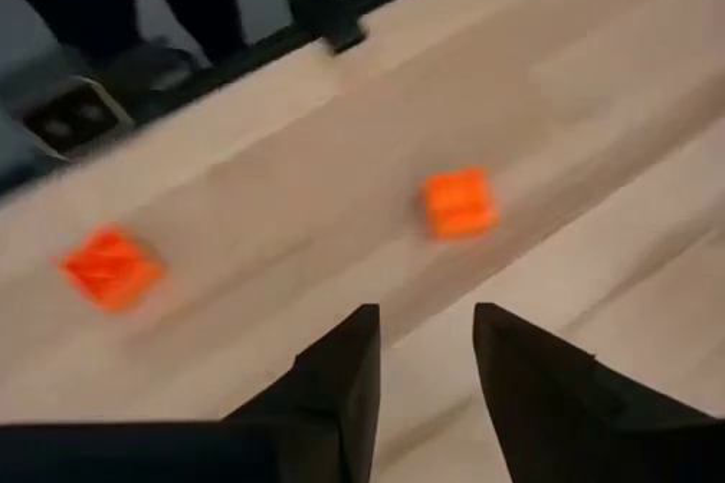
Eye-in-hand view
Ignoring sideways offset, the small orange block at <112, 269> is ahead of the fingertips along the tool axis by 11 cm.
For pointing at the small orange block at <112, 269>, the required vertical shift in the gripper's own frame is down.
